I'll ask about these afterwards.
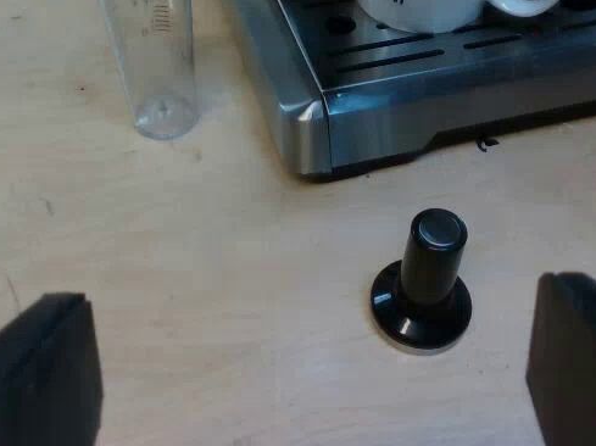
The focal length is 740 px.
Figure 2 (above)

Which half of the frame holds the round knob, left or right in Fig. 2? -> Right
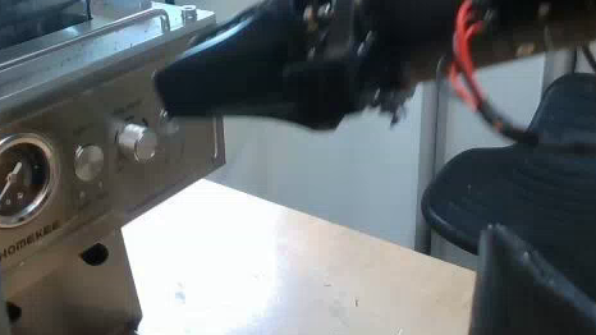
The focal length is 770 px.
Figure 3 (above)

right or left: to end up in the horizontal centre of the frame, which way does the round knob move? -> Right
